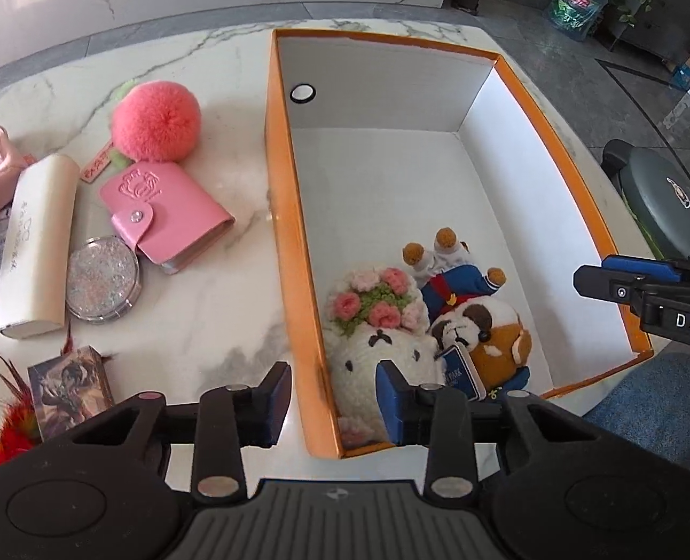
**Question:** Camera-to-pixel column 332, row 56 range, in cm? Just the number.
**Answer:** 29.7

**Question:** How far away from the viewer does pixel column 43, row 209 sit, in cm? Just the number.
**Answer:** 24.9

**Question:** Which lies at the greater depth: pixel column 453, row 402 or pixel column 296, row 443?
**Answer:** pixel column 296, row 443

**Question:** Judging by depth only, is pixel column 541, row 183 nearer to the viewer than pixel column 169, row 372?
**Answer:** No

